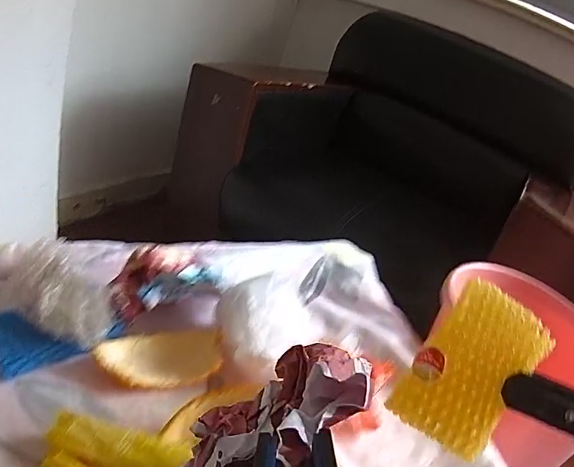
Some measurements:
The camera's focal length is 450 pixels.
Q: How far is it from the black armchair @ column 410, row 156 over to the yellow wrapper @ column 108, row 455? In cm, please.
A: Around 113.0 cm
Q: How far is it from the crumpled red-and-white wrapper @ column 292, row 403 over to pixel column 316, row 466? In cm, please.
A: Around 3.3 cm
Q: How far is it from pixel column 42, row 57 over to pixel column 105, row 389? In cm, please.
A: Around 78.0 cm
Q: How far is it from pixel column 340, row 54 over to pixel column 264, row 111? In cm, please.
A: Around 50.3 cm
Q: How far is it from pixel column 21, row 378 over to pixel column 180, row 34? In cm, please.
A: Around 129.5 cm
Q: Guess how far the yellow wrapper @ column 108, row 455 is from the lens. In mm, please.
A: Around 188 mm
